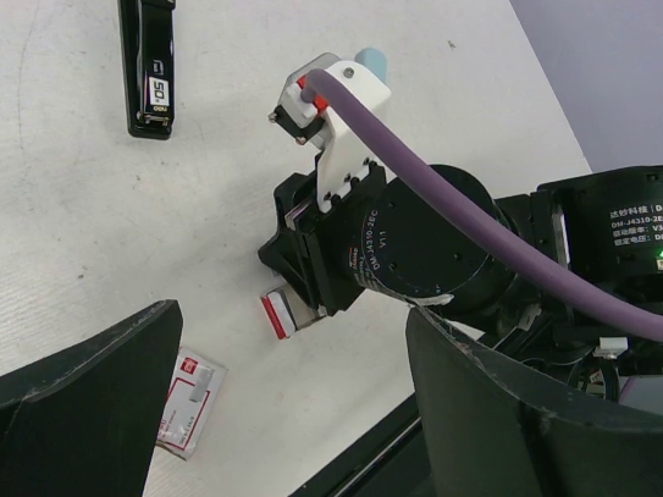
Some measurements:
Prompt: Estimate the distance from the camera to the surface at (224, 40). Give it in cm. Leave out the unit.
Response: 42.8

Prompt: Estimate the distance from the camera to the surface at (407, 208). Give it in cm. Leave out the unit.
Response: 19.7

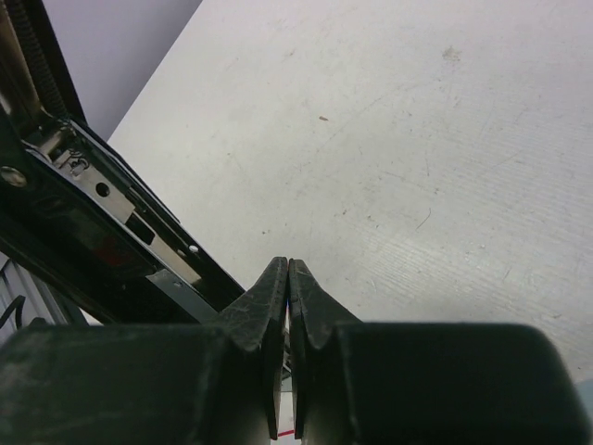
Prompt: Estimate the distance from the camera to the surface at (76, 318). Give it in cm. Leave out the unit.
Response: 46.8

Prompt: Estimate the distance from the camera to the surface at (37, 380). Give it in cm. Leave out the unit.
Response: 3.0

